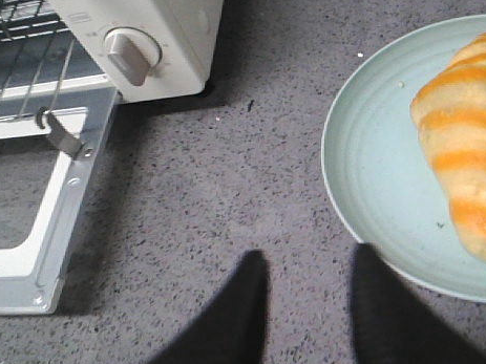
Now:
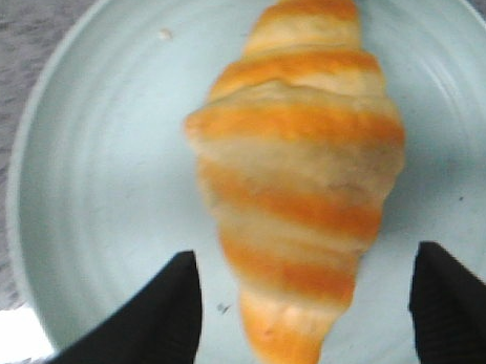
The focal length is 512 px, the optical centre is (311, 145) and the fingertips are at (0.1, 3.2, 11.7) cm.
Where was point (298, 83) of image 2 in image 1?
[473, 64]
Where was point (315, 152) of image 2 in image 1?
[484, 87]
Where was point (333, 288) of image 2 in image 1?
out of view
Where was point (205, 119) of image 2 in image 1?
[420, 92]
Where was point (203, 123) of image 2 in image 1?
[419, 94]
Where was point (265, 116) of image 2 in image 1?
[453, 75]
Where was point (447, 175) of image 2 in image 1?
out of view
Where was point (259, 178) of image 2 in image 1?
[452, 106]
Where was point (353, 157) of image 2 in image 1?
out of view
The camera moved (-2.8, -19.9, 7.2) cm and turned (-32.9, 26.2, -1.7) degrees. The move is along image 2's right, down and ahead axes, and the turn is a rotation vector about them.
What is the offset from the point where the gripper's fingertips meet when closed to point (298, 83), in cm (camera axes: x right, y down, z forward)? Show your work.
In image 1: (473, 64)
Lens distortion: small
With the camera's turn undone = (473, 64) rotated by (32.9, -26.2, 1.7) degrees = (246, -302)
Disparity in y = -302 - 83 = -385 px
Pixels from centre = -302 - 145 = -447 px
Depth = (focal length * move down - pixels from centre * move ahead) / disparity = (512 * (-19.9) - (-447) * 7.2) / (-385) = (-10188.8 - (-3218.4)) / (-385) = -6970.4 / (-385) = 18.1 cm
Right of the camera = (x - centre x) * depth / focal length = (298 - 311) * 18.1 / 512 = -0.5 cm
Down from the camera = (y - centre y) * depth / focal length = (83 - 145) * 18.1 / 512 = -2.2 cm
From the fingertips = (right, down, depth) - fingertips = (-0.5, -2.2, 18.1) - (0.1, 3.2, 11.7) = (-0.6, -5.4, 6.4) cm
If I closed now, would that point be between the fingertips? no
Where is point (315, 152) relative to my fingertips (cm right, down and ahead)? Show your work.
In image 1: (484, 87)
Lens distortion: small
With the camera's turn undone = (484, 87) rotated by (32.9, -26.2, 1.7) degrees = (257, -263)
Disparity in y = -263 - 152 = -415 px
Pixels from centre = -263 - 145 = -408 px
Depth = (focal length * move down - pixels from centre * move ahead) / disparity = (512 * (-19.9) - (-408) * 7.2) / (-415) = (-10188.8 - (-2937.6)) / (-415) = -7251.2 / (-415) = 17.5 cm
Right of the camera = (x - centre x) * depth / focal length = (315 - 311) * 17.5 / 512 = 0.1 cm
Down from the camera = (y - centre y) * depth / focal length = (152 - 145) * 17.5 / 512 = 0.2 cm
From the fingertips = (right, down, depth) - fingertips = (0.1, 0.2, 17.5) - (0.1, 3.2, 11.7) = (0.0, -3.0, 5.8) cm
If I closed now, would that point be between the fingertips? no
